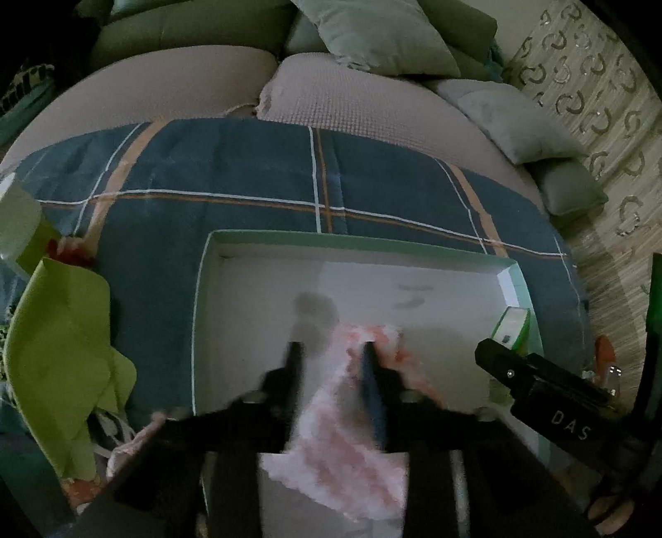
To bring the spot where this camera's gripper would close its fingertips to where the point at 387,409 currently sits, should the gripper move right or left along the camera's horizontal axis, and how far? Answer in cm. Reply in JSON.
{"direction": "right", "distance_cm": 2.0}

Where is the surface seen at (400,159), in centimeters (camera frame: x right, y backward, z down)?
(9.2, -29.6, -16.4)

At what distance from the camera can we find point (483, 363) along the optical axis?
13.3 cm

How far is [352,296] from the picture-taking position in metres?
0.183

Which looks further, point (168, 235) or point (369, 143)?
point (369, 143)

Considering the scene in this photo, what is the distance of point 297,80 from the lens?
1.238 feet

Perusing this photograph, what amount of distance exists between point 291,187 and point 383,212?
0.090 meters

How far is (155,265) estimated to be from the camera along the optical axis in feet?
0.500

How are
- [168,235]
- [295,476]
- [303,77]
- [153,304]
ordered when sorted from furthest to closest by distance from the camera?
1. [303,77]
2. [168,235]
3. [153,304]
4. [295,476]

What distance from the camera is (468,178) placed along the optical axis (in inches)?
13.18

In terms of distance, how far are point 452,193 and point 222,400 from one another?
0.338 metres

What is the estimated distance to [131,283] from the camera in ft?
0.465

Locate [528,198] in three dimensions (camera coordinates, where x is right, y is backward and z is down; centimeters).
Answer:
(47.7, -44.4, -20.8)

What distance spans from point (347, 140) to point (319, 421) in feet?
0.997

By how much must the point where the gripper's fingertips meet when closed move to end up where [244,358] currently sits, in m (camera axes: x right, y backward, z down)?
(-0.052, -0.015, 0.010)

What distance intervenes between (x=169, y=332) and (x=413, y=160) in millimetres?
342

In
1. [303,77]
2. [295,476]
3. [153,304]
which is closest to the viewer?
[295,476]

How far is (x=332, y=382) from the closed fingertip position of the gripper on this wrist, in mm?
18

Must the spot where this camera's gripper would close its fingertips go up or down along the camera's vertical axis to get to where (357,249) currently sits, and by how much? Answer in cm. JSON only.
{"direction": "up", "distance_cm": 6.0}

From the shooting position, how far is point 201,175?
0.637 feet

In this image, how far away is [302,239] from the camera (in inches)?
6.49

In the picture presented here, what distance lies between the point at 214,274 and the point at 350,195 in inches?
5.64

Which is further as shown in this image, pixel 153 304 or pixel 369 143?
pixel 369 143

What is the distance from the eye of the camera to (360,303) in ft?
0.600

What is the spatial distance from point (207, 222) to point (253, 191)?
0.162ft

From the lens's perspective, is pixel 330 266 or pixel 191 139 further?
pixel 191 139

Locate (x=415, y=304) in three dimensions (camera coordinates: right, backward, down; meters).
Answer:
(0.068, -0.196, 0.016)
